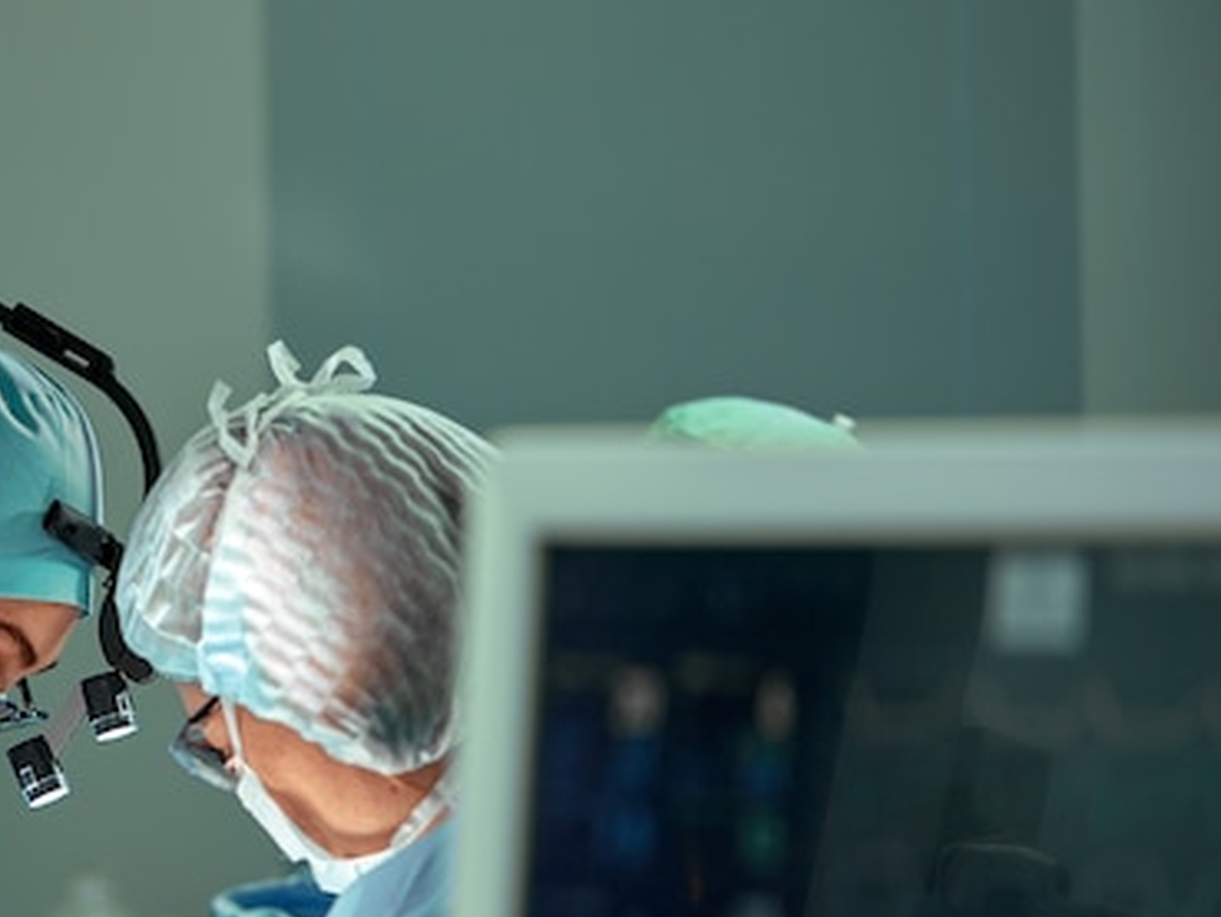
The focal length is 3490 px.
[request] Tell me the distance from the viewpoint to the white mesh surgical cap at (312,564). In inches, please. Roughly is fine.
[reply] 72 in
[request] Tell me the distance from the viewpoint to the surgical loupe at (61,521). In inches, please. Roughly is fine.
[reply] 85 in
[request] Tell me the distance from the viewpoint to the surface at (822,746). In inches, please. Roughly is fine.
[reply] 59 in
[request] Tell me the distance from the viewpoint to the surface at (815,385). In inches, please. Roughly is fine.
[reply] 105 in
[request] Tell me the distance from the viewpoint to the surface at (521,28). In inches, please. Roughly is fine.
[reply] 107 in
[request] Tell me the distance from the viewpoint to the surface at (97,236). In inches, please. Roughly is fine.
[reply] 110 in
